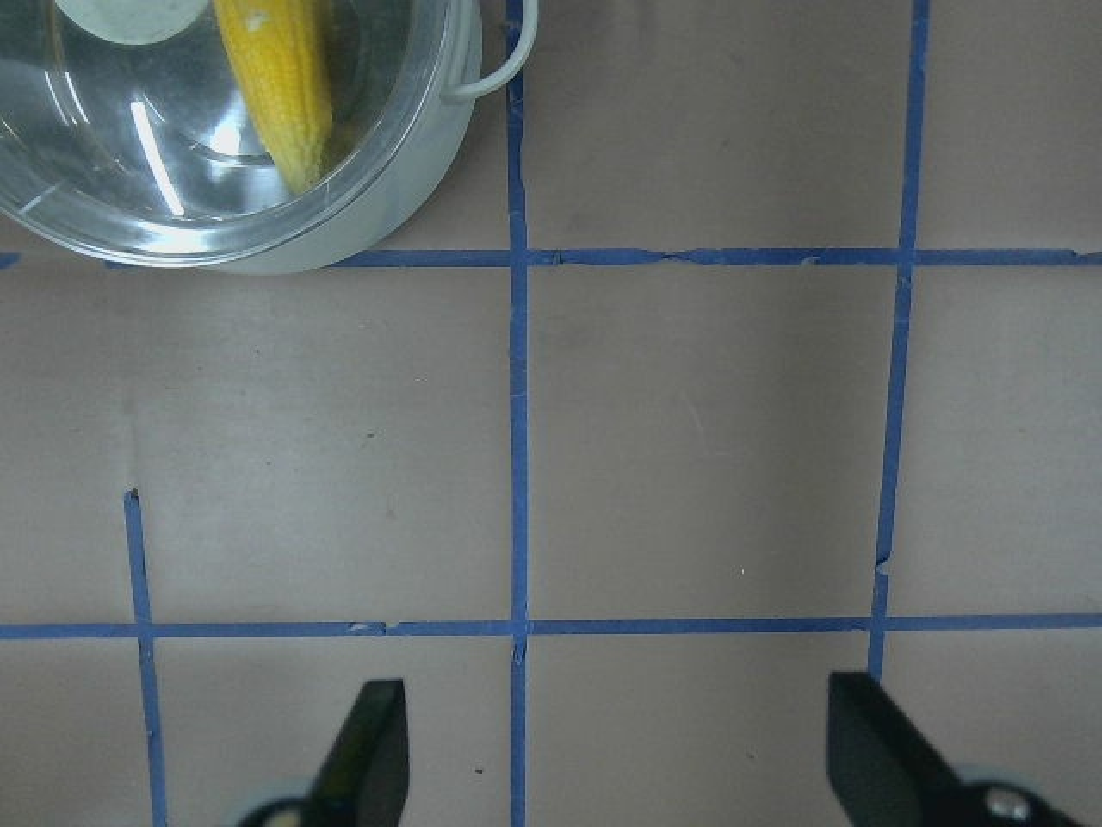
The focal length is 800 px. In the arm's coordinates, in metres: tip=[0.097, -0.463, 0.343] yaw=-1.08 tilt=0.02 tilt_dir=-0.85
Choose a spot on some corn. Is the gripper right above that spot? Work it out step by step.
Corn: at (272, 38)
Going straight down, the gripper lands at: (566, 446)
Error right in the image ≈ -0.136 m
Error up in the image ≈ 0.214 m
Image right, in the arm's axes = (cos(yaw), sin(yaw)) = (cos(-1.08), sin(-1.08)) = (0.471, -0.882)
Image up, in the arm's axes = (-sin(yaw), cos(yaw)) = (0.882, 0.471)
Move = error right * image right + error up * image up = -0.136 * (0.471, -0.882) + 0.214 * (0.882, 0.471) = (0.125, 0.221) m
Target = tip + move = (0.097, -0.463) + (0.125, 0.221) = (0.222, -0.242) m
Length of the move = sqrt(0.125^2 + 0.221^2) = 0.254 m
Lined up (within 0.02 m)? 0.254 >= 0.02, so no
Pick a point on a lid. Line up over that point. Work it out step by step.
Lid: at (124, 133)
Going straight down, the gripper lands at: (566, 446)
Error right in the image ≈ -0.227 m
Error up in the image ≈ 0.180 m
Image right, in the arm's axes = (cos(yaw), sin(yaw)) = (cos(-1.08), sin(-1.08)) = (0.471, -0.882)
Image up, in the arm's axes = (-sin(yaw), cos(yaw)) = (0.882, 0.471)
Move = error right * image right + error up * image up = -0.227 * (0.471, -0.882) + 0.180 * (0.882, 0.471) = (0.052, 0.285) m
Target = tip + move = (0.097, -0.463) + (0.052, 0.285) = (0.149, -0.178) m
Length of the move = sqrt(0.052^2 + 0.285^2) = 0.290 m
Already lined up (within 0.02 m)? 0.290 >= 0.02, so no
